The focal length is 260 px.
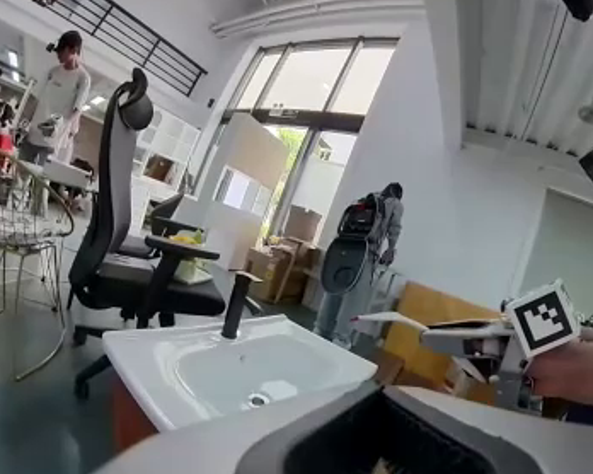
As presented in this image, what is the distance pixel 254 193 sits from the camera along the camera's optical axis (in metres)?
3.75

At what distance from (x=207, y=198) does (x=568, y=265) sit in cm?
418.3

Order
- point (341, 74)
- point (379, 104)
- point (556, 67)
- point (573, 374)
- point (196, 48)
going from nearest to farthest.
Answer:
1. point (573, 374)
2. point (556, 67)
3. point (379, 104)
4. point (341, 74)
5. point (196, 48)

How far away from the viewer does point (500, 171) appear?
2.25 m

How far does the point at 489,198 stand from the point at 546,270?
102.3cm

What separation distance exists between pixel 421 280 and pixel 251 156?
258.7 centimetres

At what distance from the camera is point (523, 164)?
2100mm

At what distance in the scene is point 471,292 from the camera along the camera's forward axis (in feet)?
7.32

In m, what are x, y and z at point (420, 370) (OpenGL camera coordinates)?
(1.237, -1.432, -2.263)

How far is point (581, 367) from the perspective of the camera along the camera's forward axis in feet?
0.47

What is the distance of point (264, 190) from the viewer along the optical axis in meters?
3.84

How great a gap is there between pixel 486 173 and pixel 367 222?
1771 mm

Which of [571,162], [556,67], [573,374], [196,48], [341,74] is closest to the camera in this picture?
[573,374]

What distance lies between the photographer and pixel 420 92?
2.94 meters

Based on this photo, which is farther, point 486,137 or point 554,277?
point 486,137

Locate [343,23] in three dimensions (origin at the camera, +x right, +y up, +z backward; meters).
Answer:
(0.573, 3.858, -3.925)

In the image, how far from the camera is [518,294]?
1940mm

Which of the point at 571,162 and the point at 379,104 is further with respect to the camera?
the point at 379,104

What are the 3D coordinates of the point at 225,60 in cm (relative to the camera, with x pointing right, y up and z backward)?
(-188.3, 415.5, -577.0)

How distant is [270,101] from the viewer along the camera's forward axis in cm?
498.8

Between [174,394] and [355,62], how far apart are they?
5.08 m

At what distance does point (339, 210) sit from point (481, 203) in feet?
5.63

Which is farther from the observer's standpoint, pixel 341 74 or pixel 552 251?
pixel 341 74
